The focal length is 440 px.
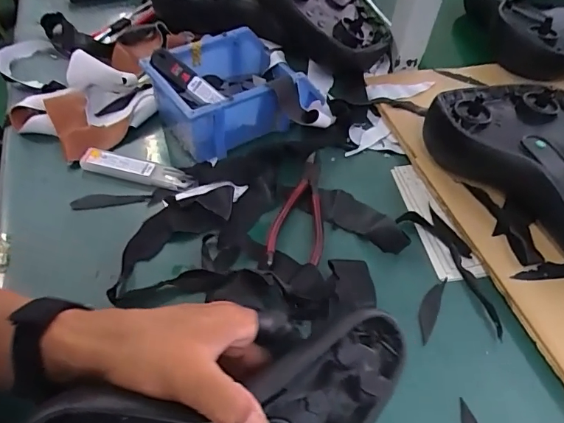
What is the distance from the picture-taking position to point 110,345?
23.3cm

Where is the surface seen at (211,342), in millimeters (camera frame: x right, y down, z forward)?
(-39, 72, 244)

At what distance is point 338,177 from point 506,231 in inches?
7.00

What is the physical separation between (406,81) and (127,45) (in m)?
0.38

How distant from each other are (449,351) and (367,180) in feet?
0.66

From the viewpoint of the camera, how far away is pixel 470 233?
0.45 metres

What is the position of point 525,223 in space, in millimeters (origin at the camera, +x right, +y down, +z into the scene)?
(249, 12, 452)

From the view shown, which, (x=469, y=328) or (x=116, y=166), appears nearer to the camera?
(x=469, y=328)

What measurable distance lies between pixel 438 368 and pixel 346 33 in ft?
1.31

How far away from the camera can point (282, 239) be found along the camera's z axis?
0.44 meters

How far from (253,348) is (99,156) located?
0.30 meters

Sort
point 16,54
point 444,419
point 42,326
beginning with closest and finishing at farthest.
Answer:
1. point 42,326
2. point 444,419
3. point 16,54

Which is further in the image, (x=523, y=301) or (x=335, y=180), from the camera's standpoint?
(x=335, y=180)

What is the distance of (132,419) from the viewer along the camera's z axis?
21.5 centimetres

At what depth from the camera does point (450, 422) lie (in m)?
0.34

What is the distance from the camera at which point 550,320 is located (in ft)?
1.28

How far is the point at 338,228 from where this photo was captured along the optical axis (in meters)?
0.45

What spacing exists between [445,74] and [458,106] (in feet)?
0.46

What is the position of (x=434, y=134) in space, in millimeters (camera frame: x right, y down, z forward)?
(169, -85, 489)

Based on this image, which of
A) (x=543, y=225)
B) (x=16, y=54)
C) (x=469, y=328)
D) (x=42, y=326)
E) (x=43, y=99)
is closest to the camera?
(x=42, y=326)

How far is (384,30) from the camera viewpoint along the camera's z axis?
0.60 m

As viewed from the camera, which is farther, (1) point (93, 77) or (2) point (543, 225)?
(1) point (93, 77)

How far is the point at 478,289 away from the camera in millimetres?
412
